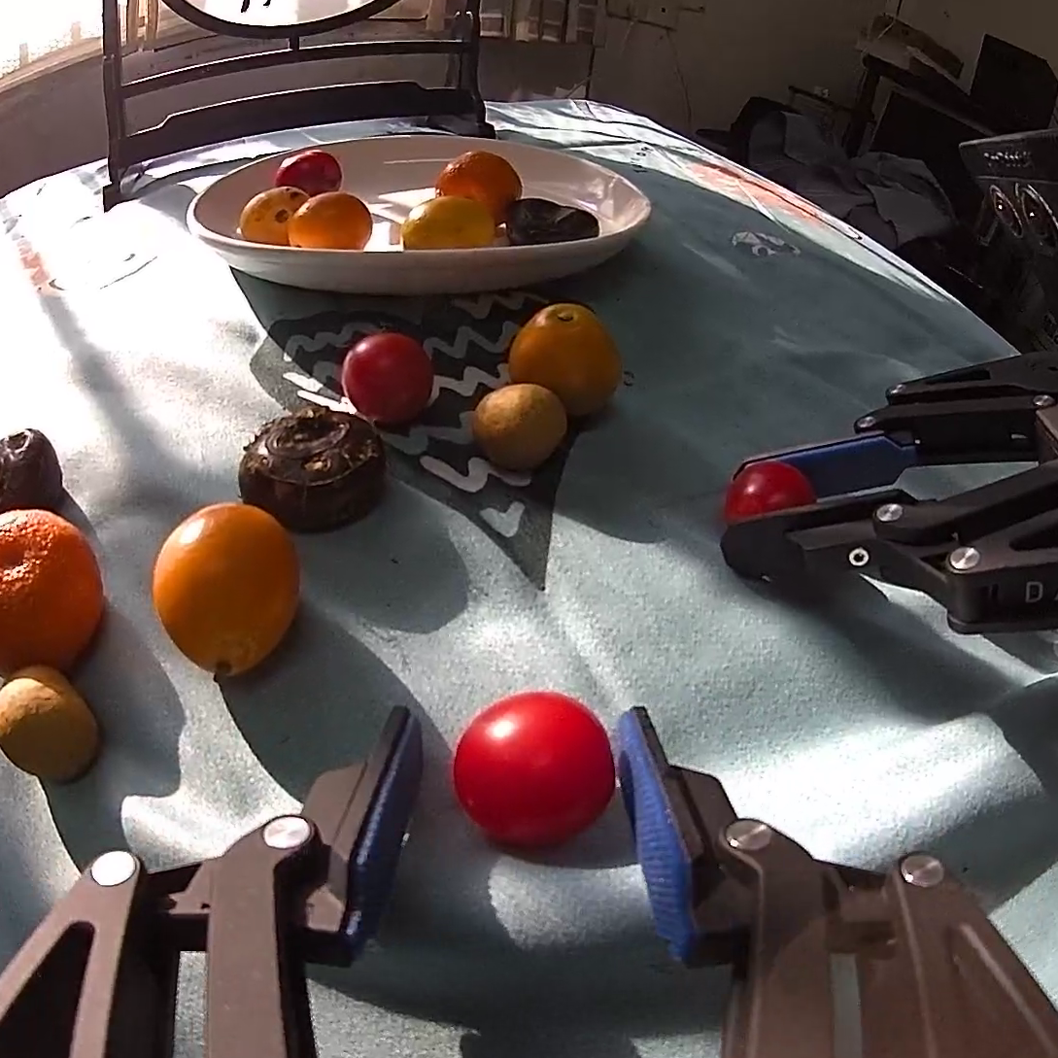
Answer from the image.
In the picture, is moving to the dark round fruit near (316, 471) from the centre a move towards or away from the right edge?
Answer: away from
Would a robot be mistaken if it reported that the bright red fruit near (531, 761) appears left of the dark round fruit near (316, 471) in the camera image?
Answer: yes
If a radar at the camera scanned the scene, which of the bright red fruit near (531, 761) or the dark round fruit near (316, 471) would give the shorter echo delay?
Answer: the bright red fruit
